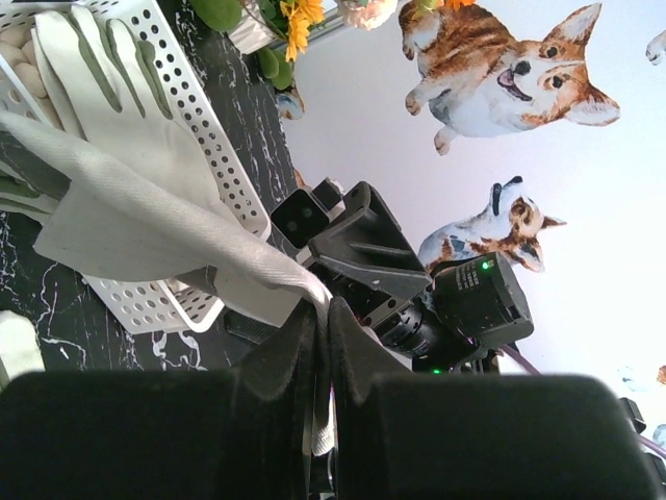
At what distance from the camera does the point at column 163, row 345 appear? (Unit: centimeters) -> ~42.4 cm
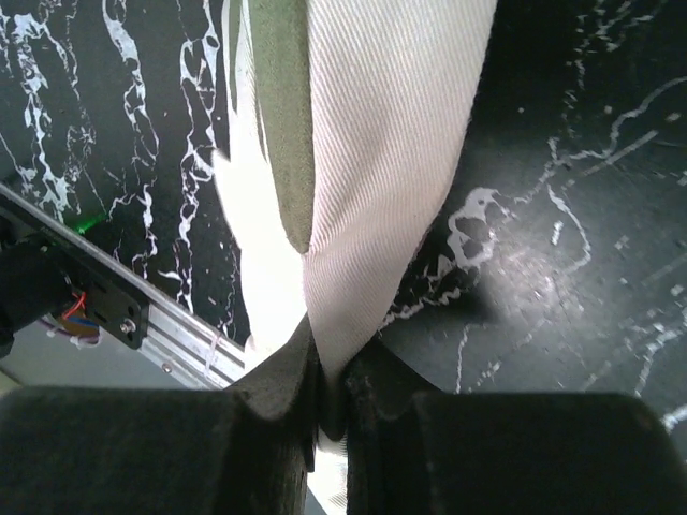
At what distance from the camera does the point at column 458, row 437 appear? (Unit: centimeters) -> ~3.1 cm
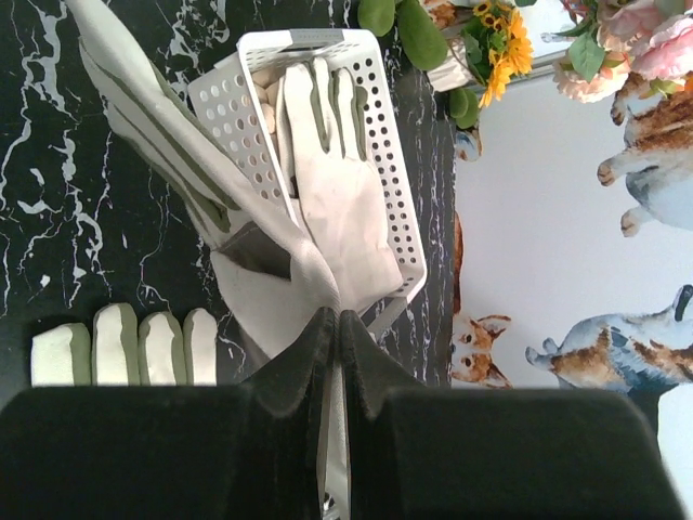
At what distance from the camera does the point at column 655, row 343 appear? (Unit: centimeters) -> ~68.3 cm
